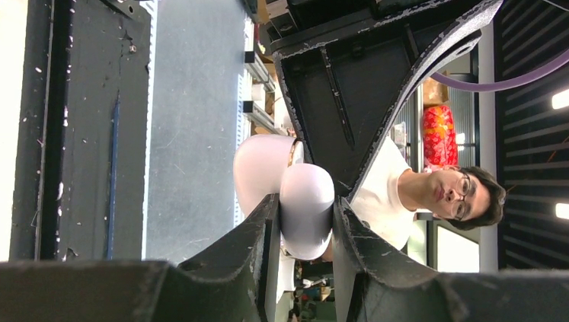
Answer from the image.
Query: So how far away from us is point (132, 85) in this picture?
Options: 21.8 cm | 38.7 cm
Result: 38.7 cm
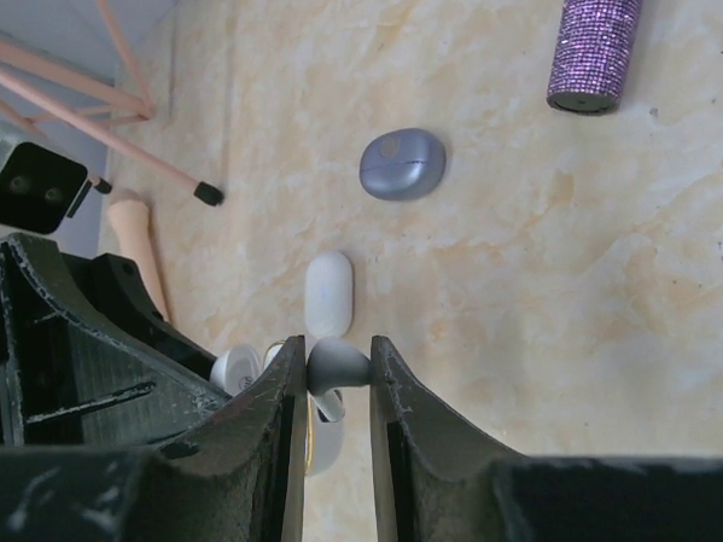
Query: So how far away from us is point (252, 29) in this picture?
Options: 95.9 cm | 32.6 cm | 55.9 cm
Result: 55.9 cm
